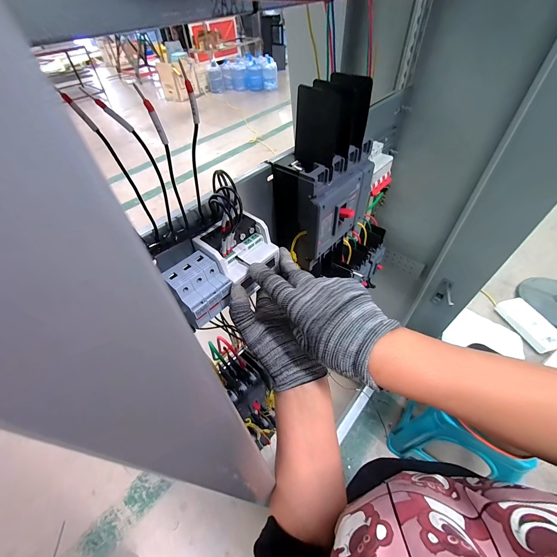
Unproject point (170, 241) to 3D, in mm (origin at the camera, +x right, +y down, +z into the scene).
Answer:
(-114, -39, 284)

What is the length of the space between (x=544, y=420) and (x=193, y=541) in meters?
1.341

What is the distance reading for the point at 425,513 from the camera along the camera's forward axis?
19.8cm

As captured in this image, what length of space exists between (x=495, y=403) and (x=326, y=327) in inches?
6.26

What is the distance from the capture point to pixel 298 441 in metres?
0.284

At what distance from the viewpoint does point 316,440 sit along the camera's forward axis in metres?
0.284

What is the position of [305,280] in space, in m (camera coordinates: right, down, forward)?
(0.027, 0.002, 0.261)

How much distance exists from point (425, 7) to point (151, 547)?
172.0 centimetres

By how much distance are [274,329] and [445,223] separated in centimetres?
59.1

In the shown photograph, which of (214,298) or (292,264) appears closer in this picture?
(214,298)

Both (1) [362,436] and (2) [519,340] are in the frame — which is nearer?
(1) [362,436]

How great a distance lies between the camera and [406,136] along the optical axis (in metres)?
0.623

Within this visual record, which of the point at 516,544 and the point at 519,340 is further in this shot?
the point at 519,340

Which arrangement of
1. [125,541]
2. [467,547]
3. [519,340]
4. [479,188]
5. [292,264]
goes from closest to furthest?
[467,547] < [292,264] < [479,188] < [125,541] < [519,340]

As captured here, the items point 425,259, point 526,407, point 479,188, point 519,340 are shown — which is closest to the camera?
point 526,407

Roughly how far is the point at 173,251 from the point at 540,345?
73.80 inches

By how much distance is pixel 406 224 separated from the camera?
745mm

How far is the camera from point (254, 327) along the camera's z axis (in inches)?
11.58

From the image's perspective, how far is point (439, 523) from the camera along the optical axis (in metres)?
0.187

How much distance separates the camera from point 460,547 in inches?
6.69

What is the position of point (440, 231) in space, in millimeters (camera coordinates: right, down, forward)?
(415, -122, 688)

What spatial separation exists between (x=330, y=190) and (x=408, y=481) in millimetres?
324

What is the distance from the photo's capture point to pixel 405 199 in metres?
0.710
